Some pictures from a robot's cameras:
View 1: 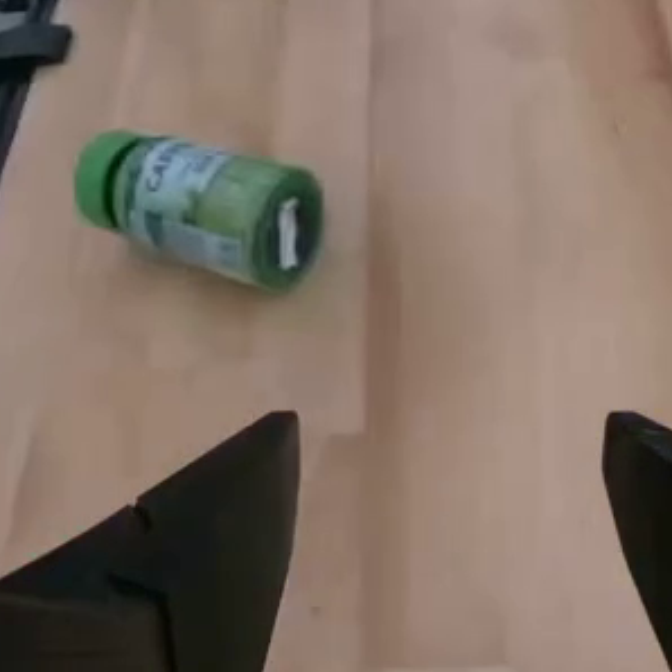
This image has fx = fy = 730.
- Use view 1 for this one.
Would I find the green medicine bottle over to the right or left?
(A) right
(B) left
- B
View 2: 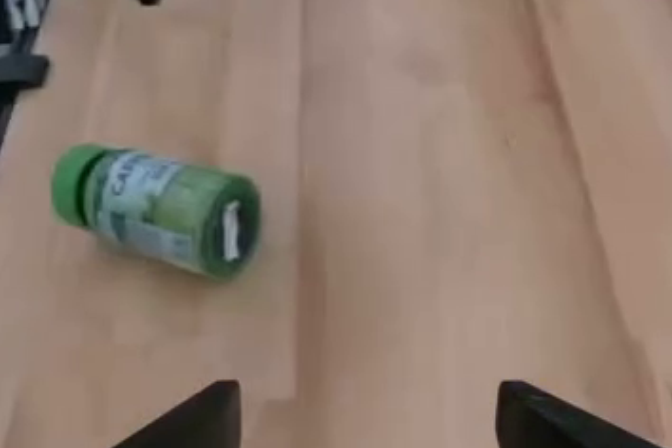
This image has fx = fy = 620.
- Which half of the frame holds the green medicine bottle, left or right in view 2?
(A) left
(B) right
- A
